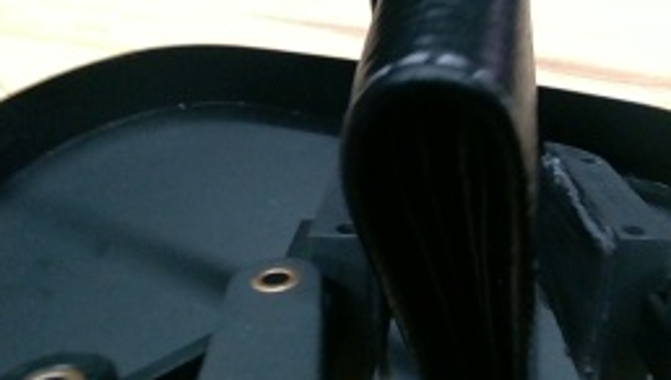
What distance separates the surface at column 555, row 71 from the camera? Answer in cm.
about 24 cm
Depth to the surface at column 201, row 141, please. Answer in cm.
about 24 cm
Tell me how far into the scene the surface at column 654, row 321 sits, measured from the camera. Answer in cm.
about 7 cm
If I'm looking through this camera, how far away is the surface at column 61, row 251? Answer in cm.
about 21 cm
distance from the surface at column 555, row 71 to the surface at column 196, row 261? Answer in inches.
about 7 in
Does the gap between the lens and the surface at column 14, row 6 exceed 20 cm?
yes
